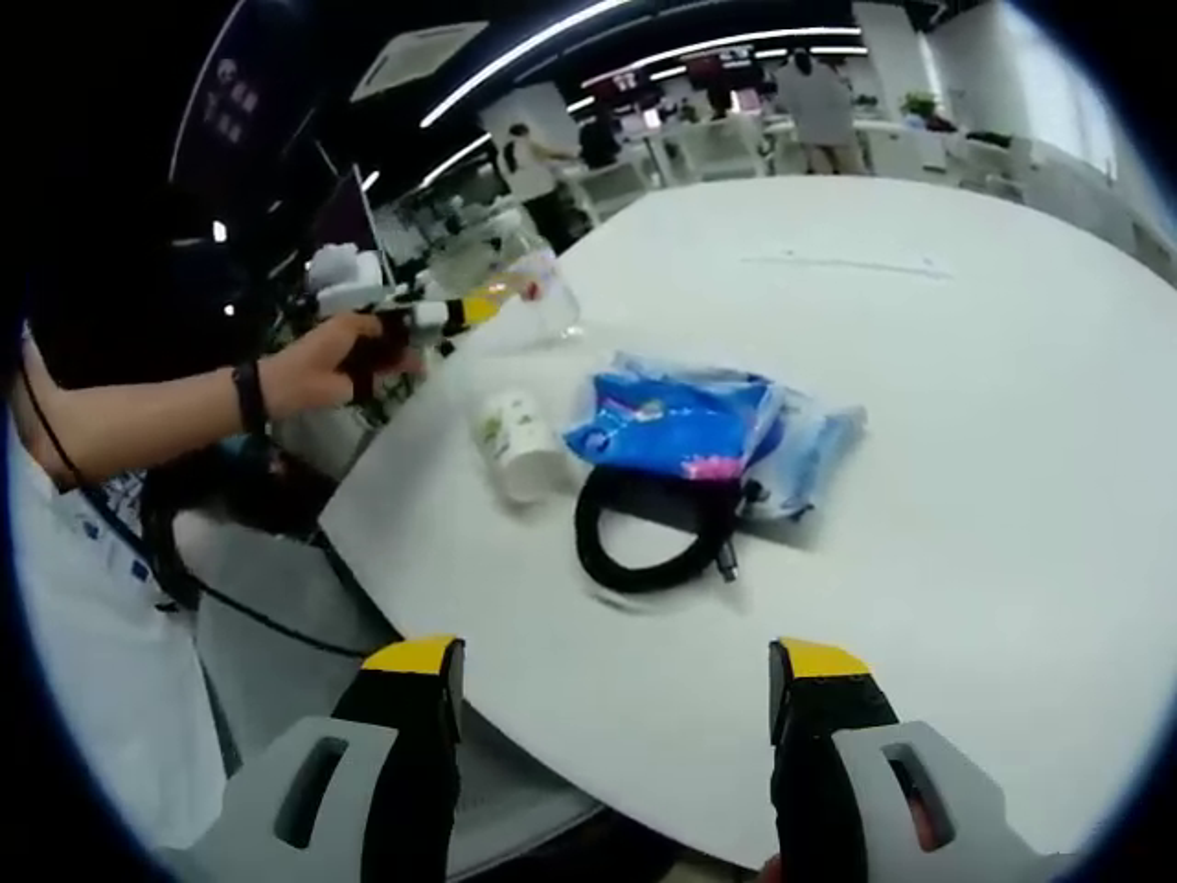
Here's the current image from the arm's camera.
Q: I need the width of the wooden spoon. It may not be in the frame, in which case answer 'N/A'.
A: N/A
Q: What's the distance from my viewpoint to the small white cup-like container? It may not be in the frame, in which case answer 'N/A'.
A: ~282mm
